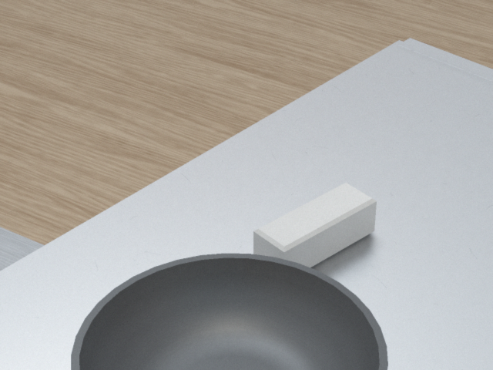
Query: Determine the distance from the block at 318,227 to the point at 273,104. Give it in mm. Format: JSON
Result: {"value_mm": 2253}
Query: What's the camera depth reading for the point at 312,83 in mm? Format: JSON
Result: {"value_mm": 2797}
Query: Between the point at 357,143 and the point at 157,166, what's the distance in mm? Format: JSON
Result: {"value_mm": 1955}
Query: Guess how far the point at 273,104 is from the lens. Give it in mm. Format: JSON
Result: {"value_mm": 2715}
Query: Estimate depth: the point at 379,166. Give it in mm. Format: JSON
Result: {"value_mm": 543}
